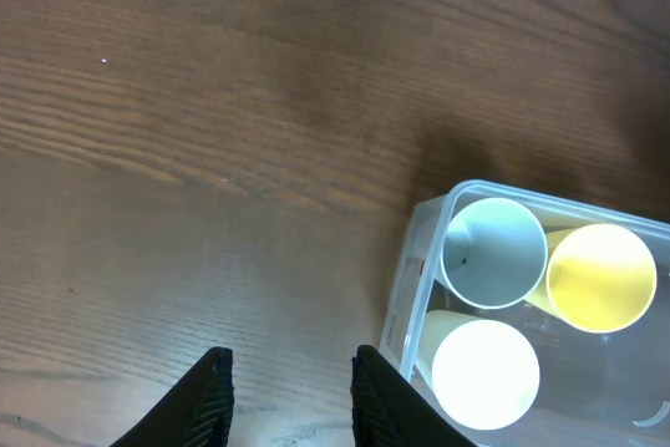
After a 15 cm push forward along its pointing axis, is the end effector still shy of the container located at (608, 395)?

Yes.

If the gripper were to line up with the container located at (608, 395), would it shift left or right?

Right, that's it.

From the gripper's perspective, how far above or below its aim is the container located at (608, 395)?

Go 24 cm down.

